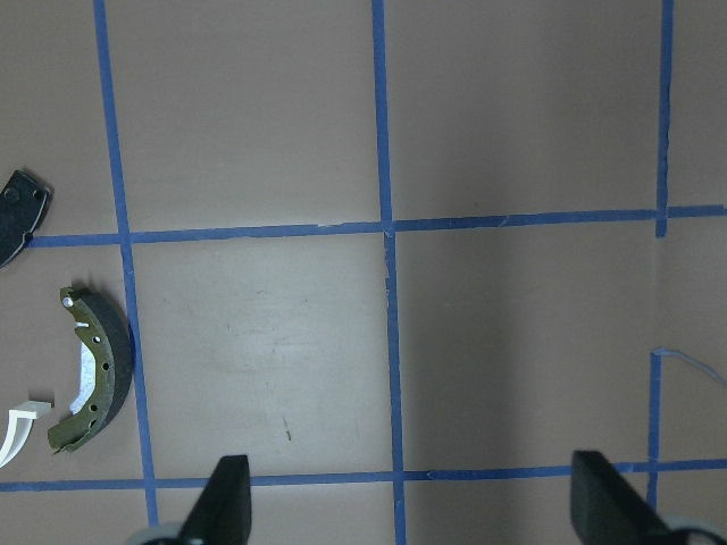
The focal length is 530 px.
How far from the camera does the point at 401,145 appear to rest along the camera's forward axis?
1.516 feet

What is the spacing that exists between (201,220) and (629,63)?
0.39m

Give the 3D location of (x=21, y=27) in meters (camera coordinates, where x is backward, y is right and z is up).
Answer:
(-0.448, -0.299, 0.210)

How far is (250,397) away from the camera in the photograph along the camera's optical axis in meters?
0.51

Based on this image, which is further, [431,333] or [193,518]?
[431,333]

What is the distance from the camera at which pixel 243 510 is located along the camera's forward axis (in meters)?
0.14

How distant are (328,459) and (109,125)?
371 mm

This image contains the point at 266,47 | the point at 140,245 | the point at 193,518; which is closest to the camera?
the point at 193,518

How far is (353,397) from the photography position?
1.681 feet

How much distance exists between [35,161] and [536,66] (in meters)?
0.45

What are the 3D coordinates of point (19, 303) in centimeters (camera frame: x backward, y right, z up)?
(-50.0, -33.4, -2.8)

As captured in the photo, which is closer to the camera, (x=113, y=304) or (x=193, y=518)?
(x=193, y=518)

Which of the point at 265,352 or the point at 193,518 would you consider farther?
the point at 265,352

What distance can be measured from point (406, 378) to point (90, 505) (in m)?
0.36

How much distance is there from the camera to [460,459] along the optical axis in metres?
0.52

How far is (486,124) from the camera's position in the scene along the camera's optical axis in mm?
456

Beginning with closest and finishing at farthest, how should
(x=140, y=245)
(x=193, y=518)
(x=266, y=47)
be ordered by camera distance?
(x=193, y=518) < (x=266, y=47) < (x=140, y=245)

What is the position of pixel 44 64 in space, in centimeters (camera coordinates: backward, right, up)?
(-45.4, -28.2, 18.1)

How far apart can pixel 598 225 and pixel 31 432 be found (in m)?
0.58

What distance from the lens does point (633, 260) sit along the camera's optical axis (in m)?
0.48

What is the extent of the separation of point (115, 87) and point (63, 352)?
254 mm

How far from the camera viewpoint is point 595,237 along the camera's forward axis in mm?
475

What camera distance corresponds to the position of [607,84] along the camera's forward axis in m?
0.45
